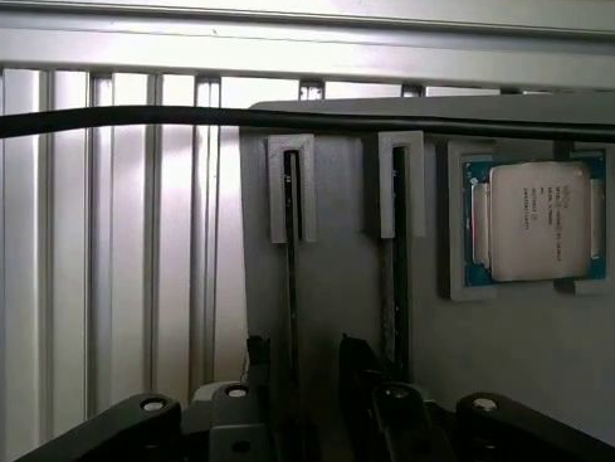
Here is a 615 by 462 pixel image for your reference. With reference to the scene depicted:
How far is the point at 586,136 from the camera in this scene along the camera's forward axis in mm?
185

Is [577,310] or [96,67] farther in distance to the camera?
[577,310]

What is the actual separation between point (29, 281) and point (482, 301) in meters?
0.175

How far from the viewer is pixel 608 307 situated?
20.4 cm

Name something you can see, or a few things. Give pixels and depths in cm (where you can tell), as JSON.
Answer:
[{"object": "square processor chip", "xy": [536, 220], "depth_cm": 18.2}, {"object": "smooth pale-grey plastic holder", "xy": [346, 285], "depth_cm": 19.0}, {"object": "aluminium tabletop", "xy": [94, 285], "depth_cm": 18.7}, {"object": "ram", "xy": [294, 285], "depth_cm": 18.4}, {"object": "glossy black cable", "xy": [120, 116]}]

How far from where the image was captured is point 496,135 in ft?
0.602

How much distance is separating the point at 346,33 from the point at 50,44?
112mm

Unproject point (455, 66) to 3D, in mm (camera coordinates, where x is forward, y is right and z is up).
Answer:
(196, 58, 65)

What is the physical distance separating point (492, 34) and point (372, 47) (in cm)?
4.9

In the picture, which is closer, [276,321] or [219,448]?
[219,448]

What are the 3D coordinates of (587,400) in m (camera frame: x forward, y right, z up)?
(0.206, 0.111, -0.067)

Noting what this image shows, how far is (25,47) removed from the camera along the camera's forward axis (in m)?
0.173

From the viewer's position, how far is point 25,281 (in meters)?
0.182

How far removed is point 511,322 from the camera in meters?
0.199

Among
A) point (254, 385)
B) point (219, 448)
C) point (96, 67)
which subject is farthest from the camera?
point (96, 67)

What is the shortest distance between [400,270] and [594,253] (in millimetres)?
75

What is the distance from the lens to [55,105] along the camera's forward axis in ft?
0.586

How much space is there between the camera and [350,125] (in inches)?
7.13
